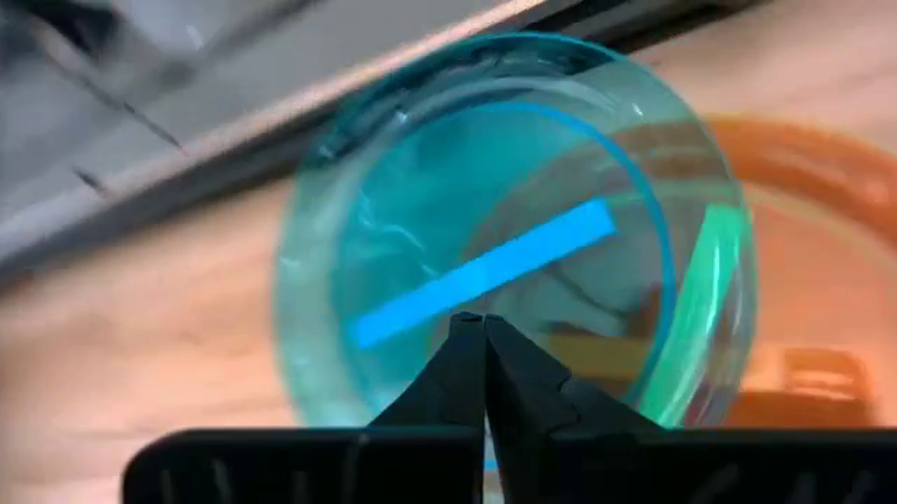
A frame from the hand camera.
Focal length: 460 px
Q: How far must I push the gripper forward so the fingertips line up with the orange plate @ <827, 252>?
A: 3.0 centimetres
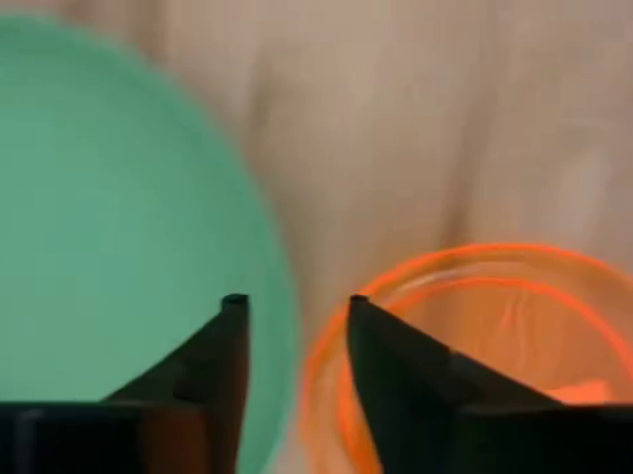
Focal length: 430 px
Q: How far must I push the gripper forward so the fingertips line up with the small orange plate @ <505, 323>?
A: 5.9 centimetres
